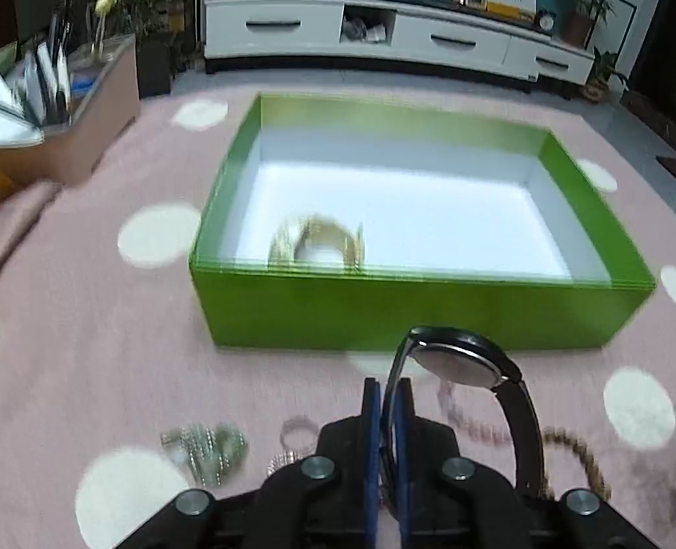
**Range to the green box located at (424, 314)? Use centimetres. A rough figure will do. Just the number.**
21

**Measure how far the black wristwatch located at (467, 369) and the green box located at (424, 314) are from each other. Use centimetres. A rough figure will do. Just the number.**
9

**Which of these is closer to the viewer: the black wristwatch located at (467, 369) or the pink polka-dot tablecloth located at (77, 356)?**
black wristwatch

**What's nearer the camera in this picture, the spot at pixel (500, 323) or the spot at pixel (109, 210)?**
spot at pixel (500, 323)

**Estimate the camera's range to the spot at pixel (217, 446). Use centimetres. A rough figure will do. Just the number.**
19

